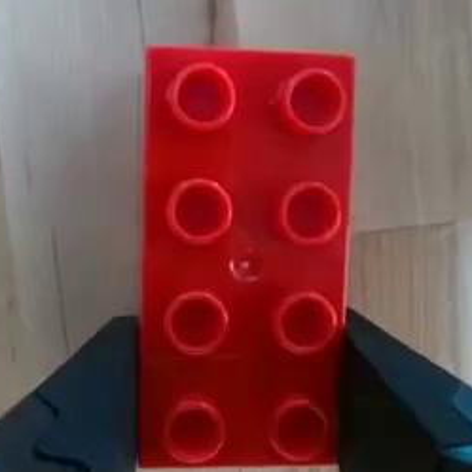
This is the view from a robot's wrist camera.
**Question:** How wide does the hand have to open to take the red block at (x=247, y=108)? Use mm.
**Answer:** 30

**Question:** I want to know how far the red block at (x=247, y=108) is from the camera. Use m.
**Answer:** 0.088

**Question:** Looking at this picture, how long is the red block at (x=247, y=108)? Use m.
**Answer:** 0.061

